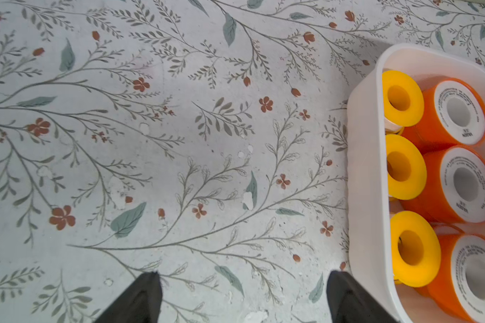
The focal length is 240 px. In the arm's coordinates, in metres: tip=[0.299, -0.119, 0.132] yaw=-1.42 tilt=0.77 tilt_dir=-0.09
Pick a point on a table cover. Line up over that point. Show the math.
Table cover: pixel (147, 160)
Going straight down, the gripper lands at: (219, 249)
Error right in the picture ≈ -0.067 m
Error up in the picture ≈ 0.073 m
Picture right, in the arm's axes = (cos(yaw), sin(yaw)) = (cos(-1.42), sin(-1.42)) = (0.150, -0.989)
Picture up, in the arm's axes = (-sin(yaw), cos(yaw)) = (0.989, 0.150)
Move = error right × picture right + error up × picture up = -0.067 × (0.150, -0.989) + 0.073 × (0.989, 0.150) = (0.062, 0.077) m
Target = tip + move = (0.299, -0.119) + (0.062, 0.077) = (0.361, -0.042) m
Length of the move = √(0.062² + 0.077²) = 0.099 m
Lined up before moving (within 0.02 m)? 0.099 ≥ 0.02, so no
